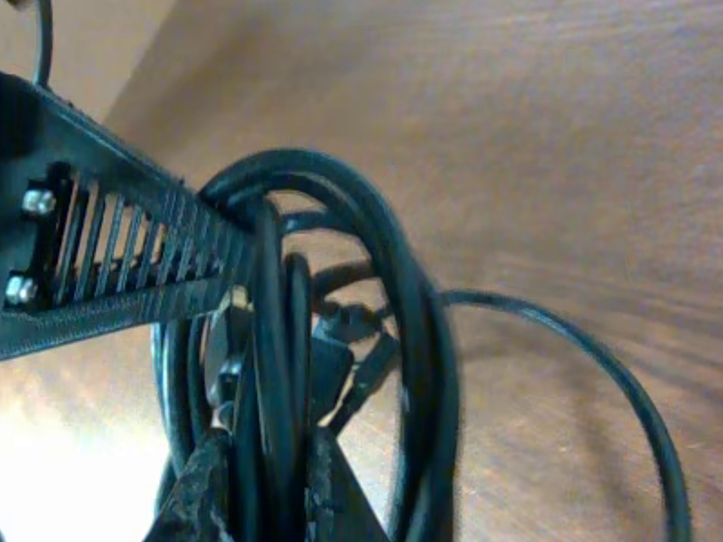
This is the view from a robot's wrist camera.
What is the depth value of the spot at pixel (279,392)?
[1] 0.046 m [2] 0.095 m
[2] 0.095 m
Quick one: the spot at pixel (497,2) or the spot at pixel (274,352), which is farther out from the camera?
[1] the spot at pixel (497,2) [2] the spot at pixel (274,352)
[1] the spot at pixel (497,2)
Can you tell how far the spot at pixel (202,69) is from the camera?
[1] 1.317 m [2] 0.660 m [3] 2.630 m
[2] 0.660 m
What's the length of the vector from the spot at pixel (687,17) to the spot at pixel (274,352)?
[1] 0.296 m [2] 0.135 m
[1] 0.296 m
